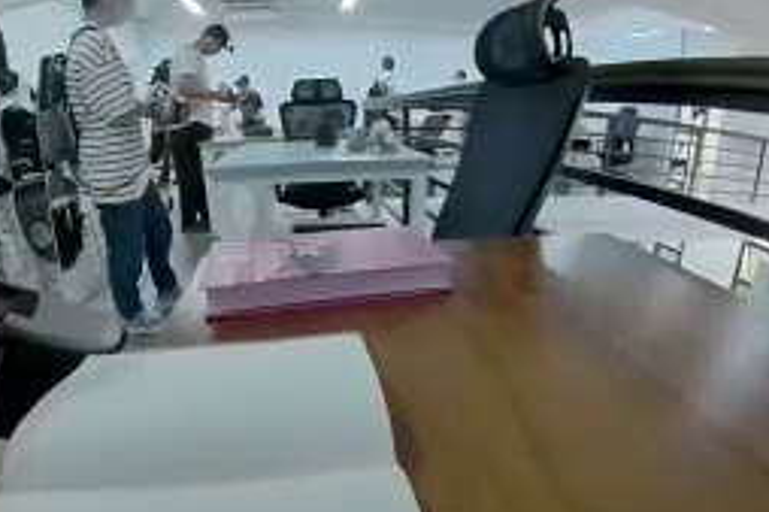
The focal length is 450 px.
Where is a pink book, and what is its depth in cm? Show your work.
Pixel: (352, 262)
Edge pixels: (201, 281), (444, 254)
Size in pixels = √((444 - 201)² + (281 - 254)²) = 244 px
True size ≈ 24.1 cm
Depth = focal length · true size / size in pixels = 450 · 24.1 / 244 = 44.4 cm
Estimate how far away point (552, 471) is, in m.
0.225
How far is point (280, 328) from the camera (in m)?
0.381
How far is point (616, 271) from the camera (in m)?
0.516
